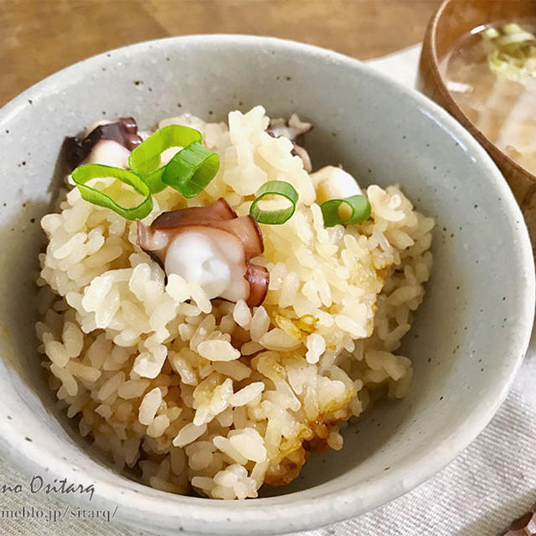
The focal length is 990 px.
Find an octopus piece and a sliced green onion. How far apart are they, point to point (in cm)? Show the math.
Octopus piece: pixel (209, 249), depth ≈ 20.2 cm
Sliced green onion: pixel (107, 199), depth ≈ 20.7 cm
Gap across the image ≈ 2.4 cm
Depth gap = 20.7 - 20.2 = 0.5 cm
Straight-line distance = sqrt(gap across the image^2 + depth gap^2) = sqrt(2.4^2 + 0.5^2) = 2.5 cm
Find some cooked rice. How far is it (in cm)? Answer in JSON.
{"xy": [224, 351], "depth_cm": 20.0}
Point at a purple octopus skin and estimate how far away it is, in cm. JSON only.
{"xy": [98, 134], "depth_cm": 22.8}
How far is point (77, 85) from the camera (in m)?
0.234
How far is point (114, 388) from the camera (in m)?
0.207
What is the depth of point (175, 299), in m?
0.199
